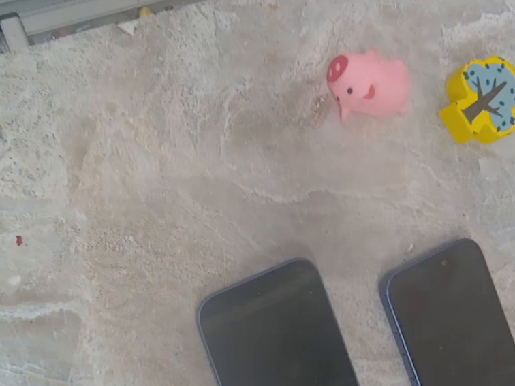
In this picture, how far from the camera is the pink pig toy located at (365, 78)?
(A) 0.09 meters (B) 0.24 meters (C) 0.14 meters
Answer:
(B) 0.24 meters
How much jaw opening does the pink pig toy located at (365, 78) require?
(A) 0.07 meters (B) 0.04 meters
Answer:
(B) 0.04 meters
